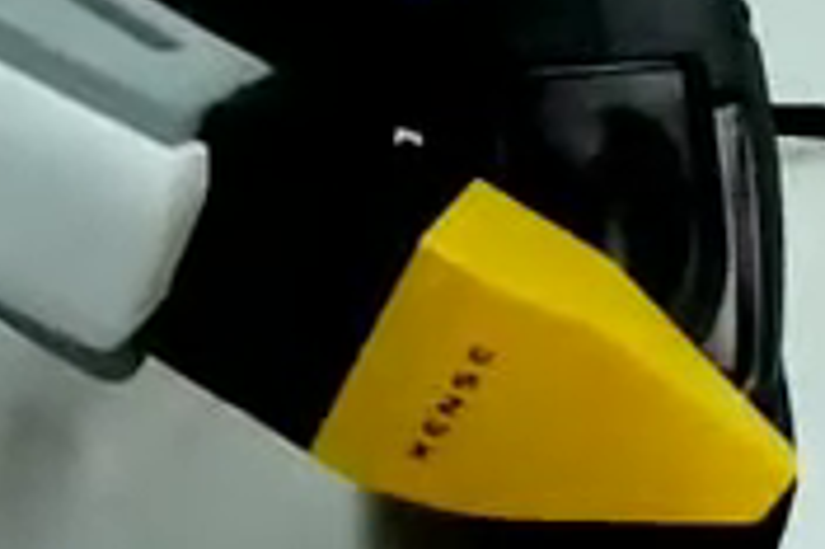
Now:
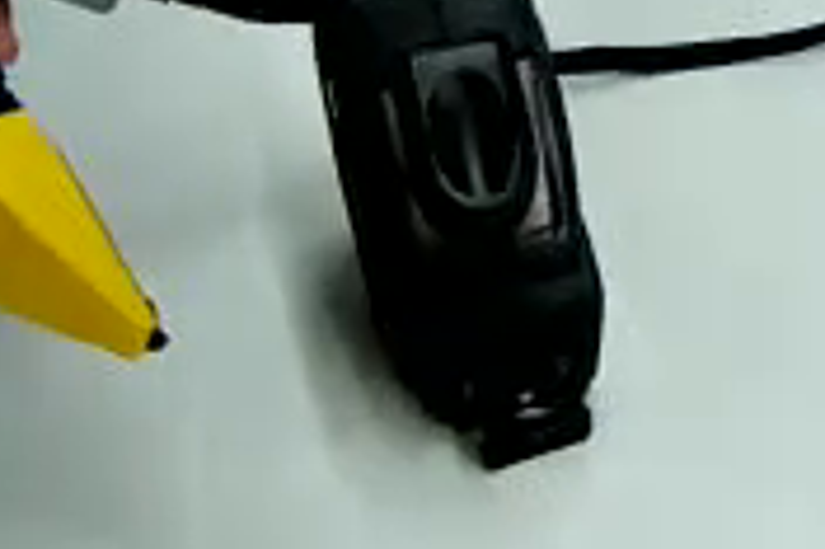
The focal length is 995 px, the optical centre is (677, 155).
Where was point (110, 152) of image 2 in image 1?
hidden
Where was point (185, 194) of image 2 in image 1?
hidden
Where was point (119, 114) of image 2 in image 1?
hidden
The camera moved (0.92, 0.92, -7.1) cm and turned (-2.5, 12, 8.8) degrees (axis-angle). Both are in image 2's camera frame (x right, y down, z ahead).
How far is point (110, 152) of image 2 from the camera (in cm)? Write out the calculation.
In image 1: hidden, so can't triangulate
Depth by eye ≈ 29.2 cm
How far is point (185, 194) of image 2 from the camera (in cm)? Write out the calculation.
In image 1: hidden, so can't triangulate
Depth by eye ≈ 27.2 cm
